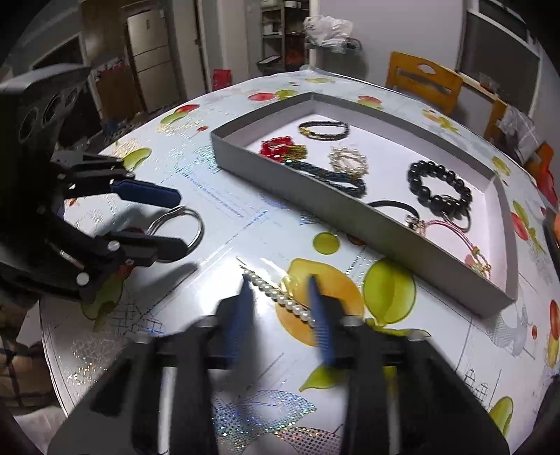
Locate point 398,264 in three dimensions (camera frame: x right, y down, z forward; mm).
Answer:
(87, 25, 136)

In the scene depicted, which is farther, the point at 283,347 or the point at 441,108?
the point at 441,108

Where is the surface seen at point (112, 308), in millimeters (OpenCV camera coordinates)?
(-120, 58, 115)

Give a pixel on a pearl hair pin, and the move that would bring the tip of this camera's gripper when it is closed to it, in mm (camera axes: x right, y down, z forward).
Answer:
(284, 298), offset (3, 4, -6)

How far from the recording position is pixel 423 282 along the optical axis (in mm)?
126

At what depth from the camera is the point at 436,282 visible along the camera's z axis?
0.387 feet

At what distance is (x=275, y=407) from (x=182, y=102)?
358.0 centimetres

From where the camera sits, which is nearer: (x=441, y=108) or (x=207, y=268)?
(x=207, y=268)

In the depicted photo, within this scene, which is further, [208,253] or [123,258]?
[208,253]

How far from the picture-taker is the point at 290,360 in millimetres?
101

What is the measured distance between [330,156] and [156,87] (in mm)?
3499

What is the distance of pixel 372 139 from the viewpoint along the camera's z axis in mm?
243

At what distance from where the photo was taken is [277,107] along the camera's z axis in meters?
0.246

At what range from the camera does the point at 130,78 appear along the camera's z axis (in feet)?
6.339

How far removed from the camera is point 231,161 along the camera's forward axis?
0.613 feet

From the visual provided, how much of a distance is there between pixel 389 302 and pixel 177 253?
13.9 cm

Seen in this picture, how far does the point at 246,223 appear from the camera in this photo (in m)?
0.162
